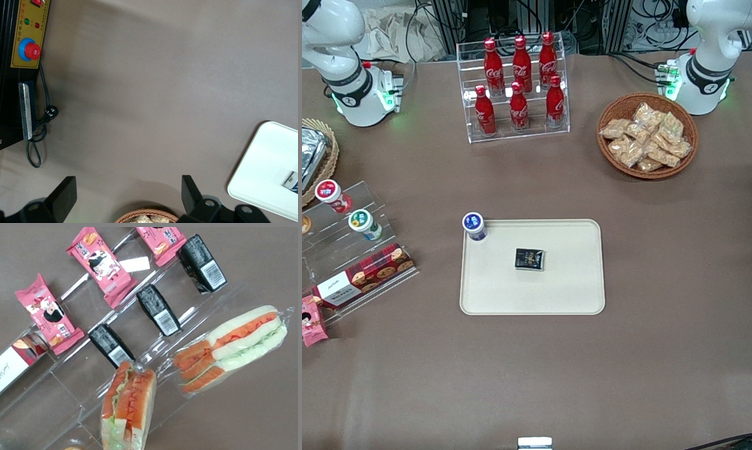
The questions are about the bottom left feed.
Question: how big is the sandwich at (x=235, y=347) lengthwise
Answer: Maybe 5.6 inches.

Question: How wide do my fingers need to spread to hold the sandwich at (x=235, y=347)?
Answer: It measures about 1.8 inches.

